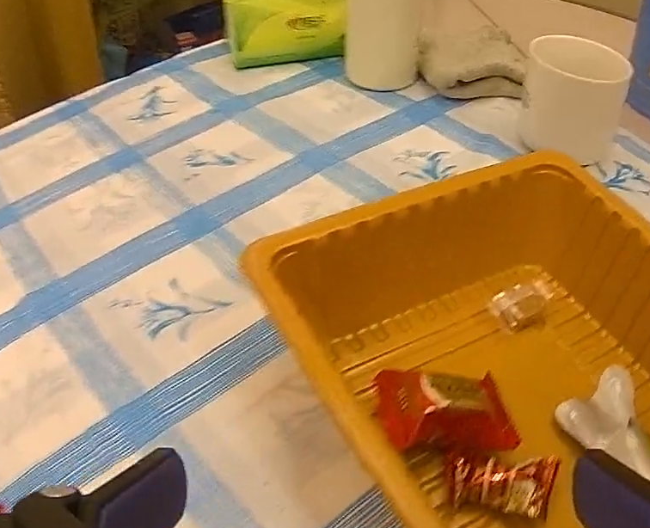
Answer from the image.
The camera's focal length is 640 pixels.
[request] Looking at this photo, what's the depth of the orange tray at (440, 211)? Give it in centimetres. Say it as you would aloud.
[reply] Thirty-five centimetres
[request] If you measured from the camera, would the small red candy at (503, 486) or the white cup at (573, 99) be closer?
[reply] The small red candy
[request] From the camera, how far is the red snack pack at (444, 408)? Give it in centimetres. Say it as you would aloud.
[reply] Twenty-eight centimetres
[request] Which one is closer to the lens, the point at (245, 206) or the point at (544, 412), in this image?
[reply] The point at (544, 412)
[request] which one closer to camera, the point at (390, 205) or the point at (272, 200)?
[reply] The point at (390, 205)
